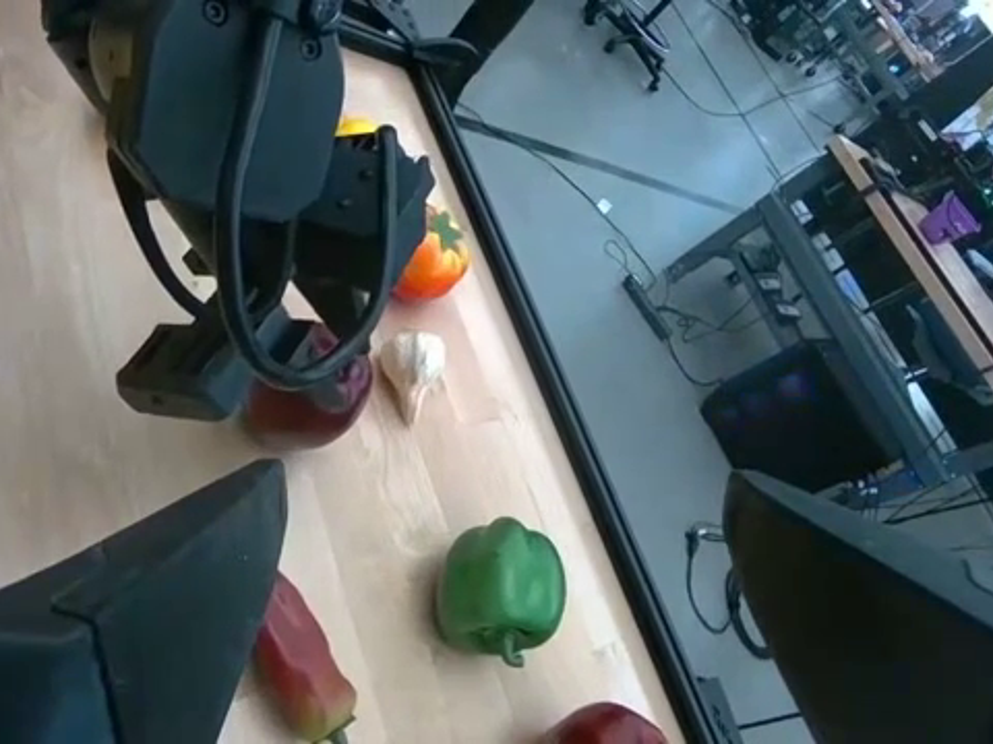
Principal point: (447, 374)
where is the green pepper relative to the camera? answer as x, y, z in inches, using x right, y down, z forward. (1.2, 4.8, 15.9)
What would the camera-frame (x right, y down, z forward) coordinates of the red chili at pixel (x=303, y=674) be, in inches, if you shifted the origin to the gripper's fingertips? (-3.4, 5.3, 9.0)
